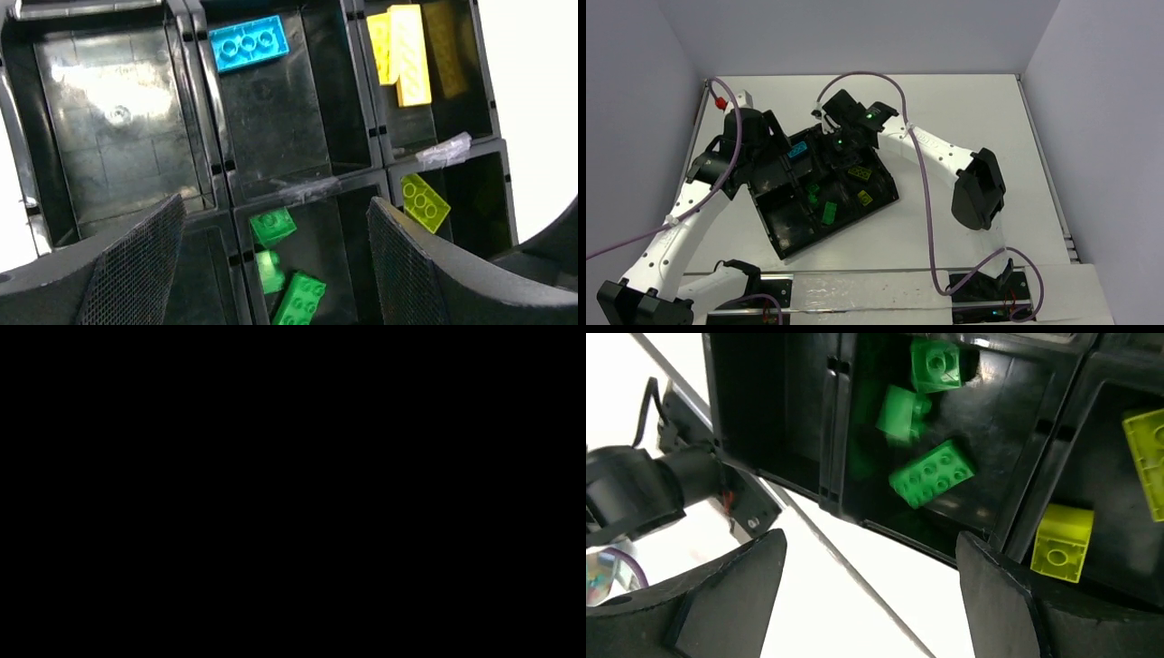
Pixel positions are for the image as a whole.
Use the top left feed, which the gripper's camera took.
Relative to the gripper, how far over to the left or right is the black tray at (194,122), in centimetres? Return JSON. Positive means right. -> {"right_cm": -6.1}
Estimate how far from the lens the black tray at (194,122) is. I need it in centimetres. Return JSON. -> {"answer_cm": 28.3}
